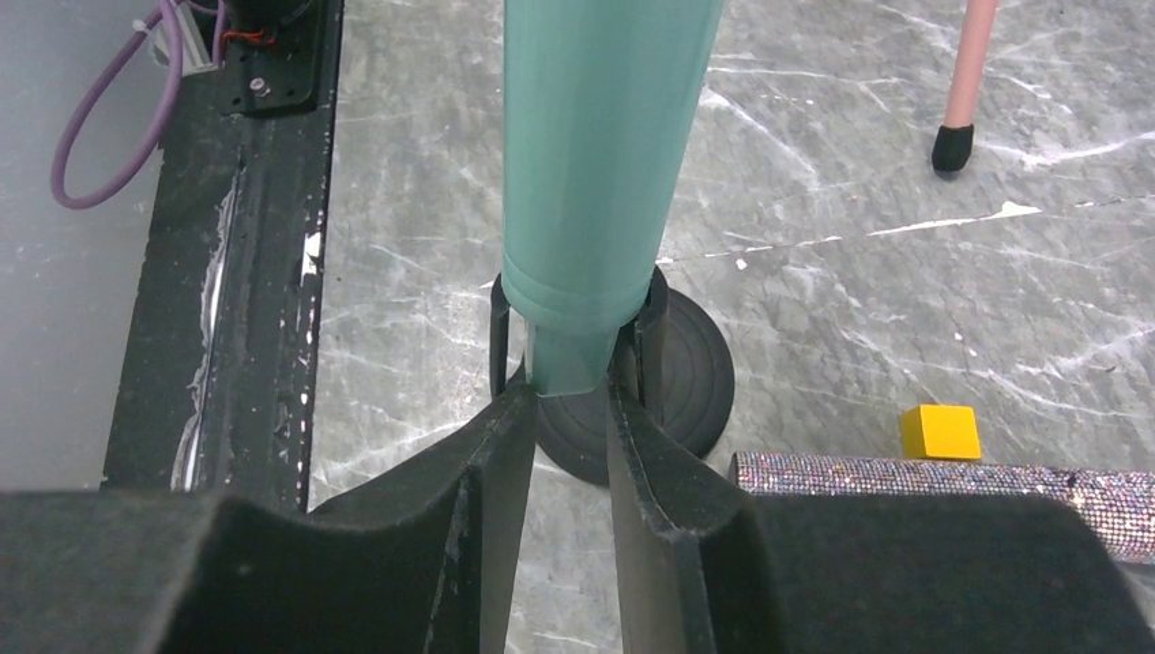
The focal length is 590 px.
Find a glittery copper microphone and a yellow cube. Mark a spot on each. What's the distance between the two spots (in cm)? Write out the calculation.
Glittery copper microphone: at (1109, 496), depth ≈ 24.5 cm
Yellow cube: at (940, 428), depth ≈ 27.8 cm
Offset across the image ≈ 5.7 cm
Depth offset = 27.8 - 24.5 = 3.3 cm
Total distance = sqrt(offset across the image^2 + depth offset^2) = sqrt(5.7^2 + 3.3^2) = 6.6 cm
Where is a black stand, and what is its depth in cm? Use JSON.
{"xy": [695, 360], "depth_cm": 32.1}
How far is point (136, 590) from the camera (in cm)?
3.1
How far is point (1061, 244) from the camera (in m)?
0.332
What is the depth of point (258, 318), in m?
0.360
